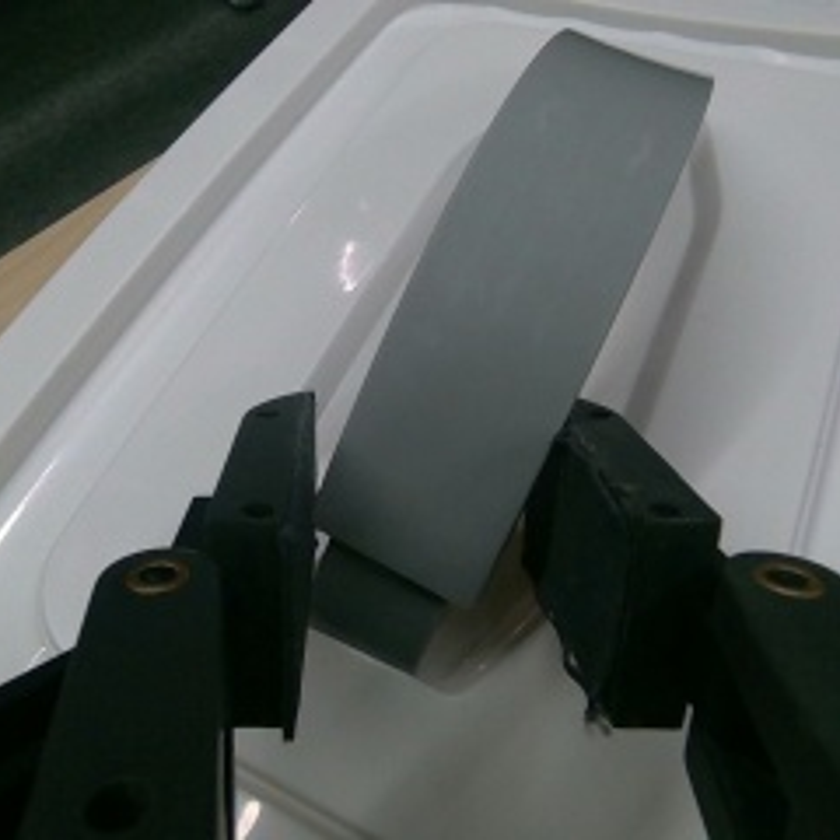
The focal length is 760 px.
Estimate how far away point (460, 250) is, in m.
0.10
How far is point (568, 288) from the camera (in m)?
0.10
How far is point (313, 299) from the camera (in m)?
0.20
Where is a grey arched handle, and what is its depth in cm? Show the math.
Pixel: (530, 281)
Edges: (394, 322), (583, 384)
Span in the image = √((583 - 394)² + (384 - 322)²) = 199 px
True span ≈ 2.5 cm
Depth = focal length · true span / span in the image = 760 · 2.5 / 199 = 9.5 cm
